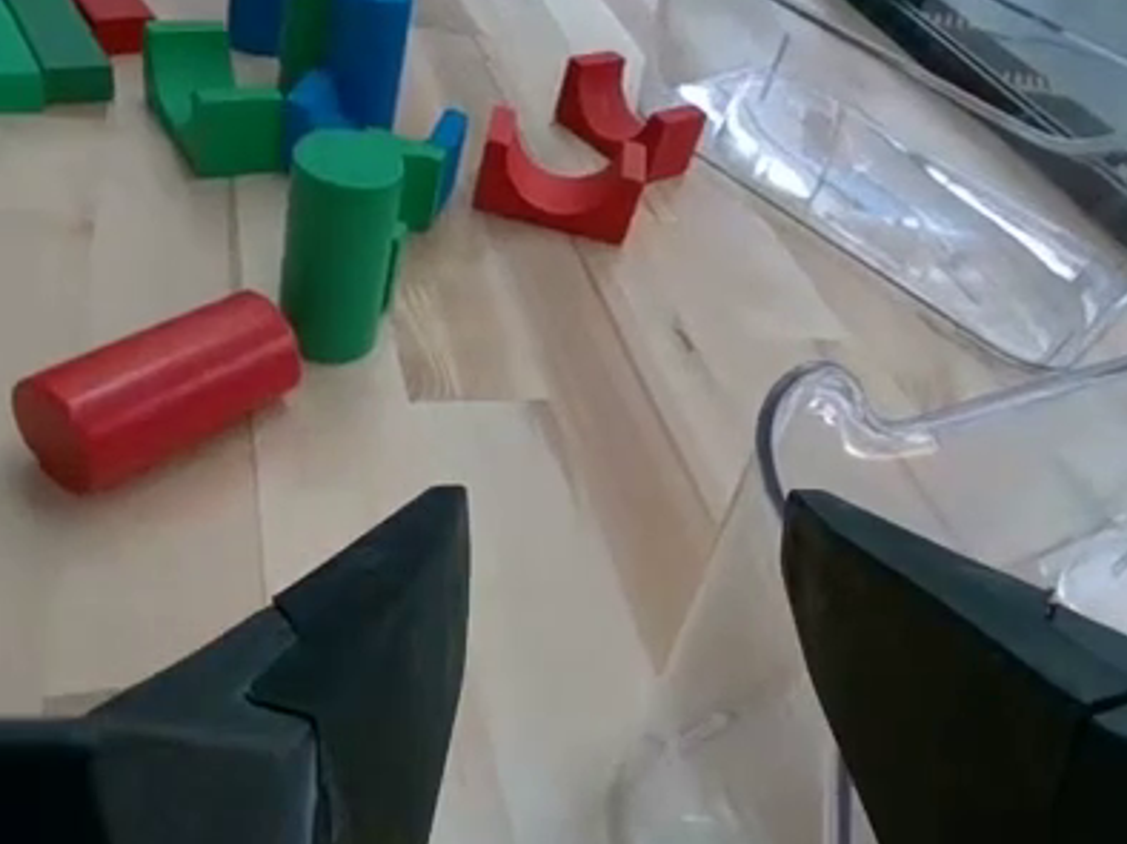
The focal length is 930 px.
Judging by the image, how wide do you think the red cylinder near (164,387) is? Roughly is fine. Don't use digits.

thirty millimetres

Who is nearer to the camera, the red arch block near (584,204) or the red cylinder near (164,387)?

the red cylinder

